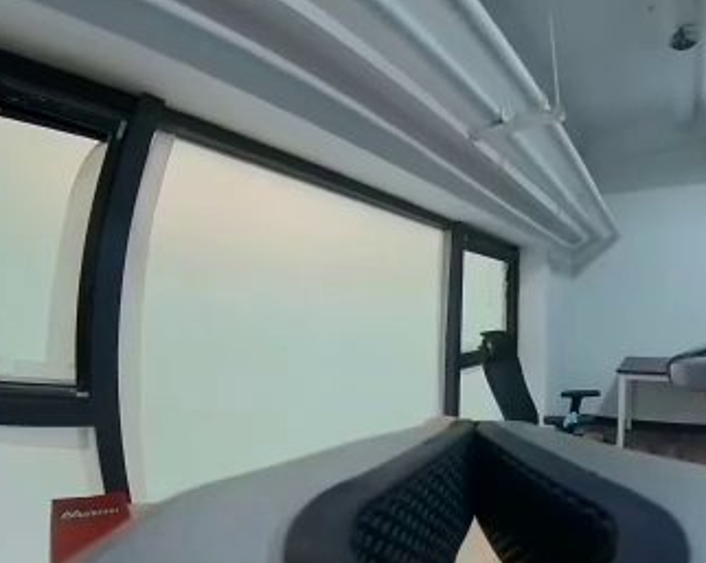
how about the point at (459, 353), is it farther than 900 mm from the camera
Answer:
Yes
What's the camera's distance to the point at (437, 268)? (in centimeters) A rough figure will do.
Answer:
Roughly 195 cm from the viewpoint.
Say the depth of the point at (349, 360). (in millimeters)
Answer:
It's roughly 1532 mm from the lens.
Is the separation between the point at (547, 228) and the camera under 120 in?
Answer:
Yes
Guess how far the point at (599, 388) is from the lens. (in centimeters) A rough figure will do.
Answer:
Somewhere near 248 cm.
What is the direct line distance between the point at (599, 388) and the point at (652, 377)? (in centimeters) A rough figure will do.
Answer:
74 cm
